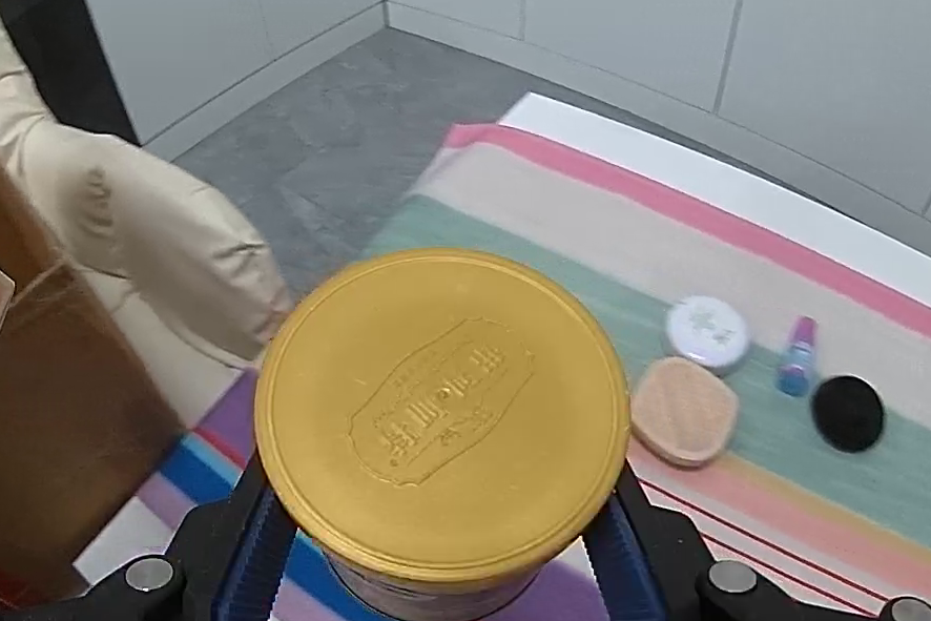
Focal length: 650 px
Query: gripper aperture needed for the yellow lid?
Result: 54 mm.
